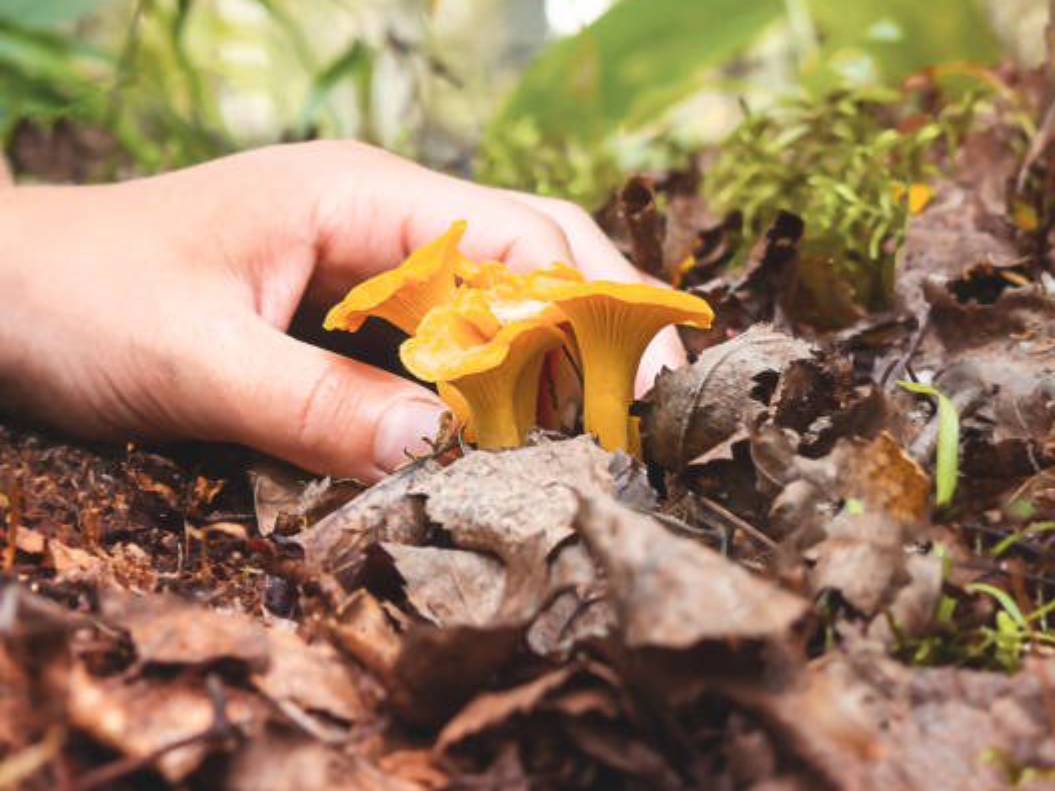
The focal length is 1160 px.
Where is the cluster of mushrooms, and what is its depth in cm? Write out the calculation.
Pixel: (517, 335)
Edges: (333, 307), (705, 327)
Size in pixels = √((705 − 333)² + (327 − 307)²) = 373 px
Physical size ≈ 8.5 cm
Depth = focal length × physical size ÷ size in pixels = 1160 × 8.5 ÷ 373 = 26.4 cm
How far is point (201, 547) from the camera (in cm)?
27.4
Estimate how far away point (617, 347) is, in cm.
26.5
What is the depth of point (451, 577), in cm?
23.2
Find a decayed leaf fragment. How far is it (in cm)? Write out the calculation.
Pixel: (679, 583)
Edges: (579, 529), (785, 635)
Size in pixels = √((785 − 579)² + (635 − 529)²) = 232 px
Physical size ≈ 3.9 cm
Depth = focal length × physical size ÷ size in pixels = 1160 × 3.9 ÷ 232 = 19.5 cm
